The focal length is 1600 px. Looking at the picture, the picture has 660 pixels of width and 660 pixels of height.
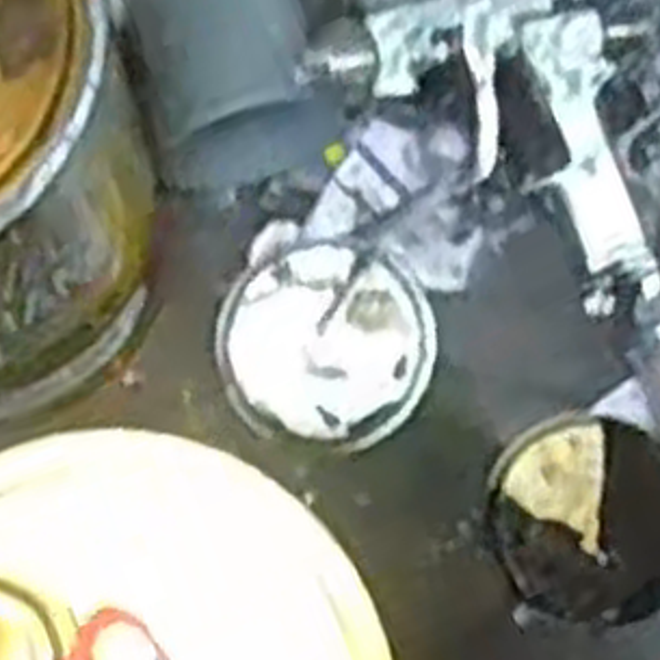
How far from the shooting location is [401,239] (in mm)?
701

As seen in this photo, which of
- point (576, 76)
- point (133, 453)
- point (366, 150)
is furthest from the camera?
point (366, 150)

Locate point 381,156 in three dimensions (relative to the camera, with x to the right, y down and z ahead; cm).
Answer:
(2.3, -7.7, 71.0)

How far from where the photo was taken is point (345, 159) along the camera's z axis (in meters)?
0.707

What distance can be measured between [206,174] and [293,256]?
63 millimetres

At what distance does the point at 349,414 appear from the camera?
669mm

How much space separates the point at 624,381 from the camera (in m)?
0.691

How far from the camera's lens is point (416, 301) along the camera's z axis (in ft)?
2.230

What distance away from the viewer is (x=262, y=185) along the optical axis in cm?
70.9

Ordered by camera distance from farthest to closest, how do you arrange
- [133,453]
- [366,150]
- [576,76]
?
1. [366,150]
2. [576,76]
3. [133,453]

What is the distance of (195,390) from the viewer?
0.677 meters

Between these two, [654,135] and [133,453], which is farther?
[654,135]

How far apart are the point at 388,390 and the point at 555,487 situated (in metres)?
0.080

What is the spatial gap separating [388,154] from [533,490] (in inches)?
6.30

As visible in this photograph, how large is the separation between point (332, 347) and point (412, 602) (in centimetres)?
11.2

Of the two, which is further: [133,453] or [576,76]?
[576,76]

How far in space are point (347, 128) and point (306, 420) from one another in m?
0.136

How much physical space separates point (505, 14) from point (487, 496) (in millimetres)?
200

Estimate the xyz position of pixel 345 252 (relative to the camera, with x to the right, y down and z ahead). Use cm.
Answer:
(0.6, -3.3, 67.5)

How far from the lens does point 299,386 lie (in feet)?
2.205

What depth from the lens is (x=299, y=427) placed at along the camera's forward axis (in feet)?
2.194

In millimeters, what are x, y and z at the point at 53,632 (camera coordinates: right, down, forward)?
(-80, 88, 464)
